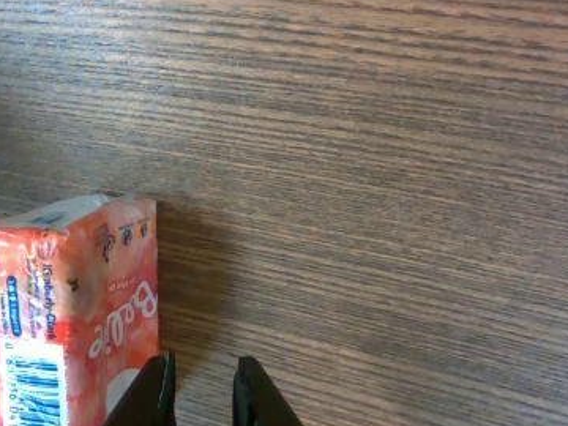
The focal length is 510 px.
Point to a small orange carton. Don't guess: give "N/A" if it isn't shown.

(70, 324)

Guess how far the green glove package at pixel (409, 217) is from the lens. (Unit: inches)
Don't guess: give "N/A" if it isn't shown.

N/A

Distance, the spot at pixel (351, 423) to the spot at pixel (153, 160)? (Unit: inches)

~3.9 inches.

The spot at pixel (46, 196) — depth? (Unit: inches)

~6.3 inches.

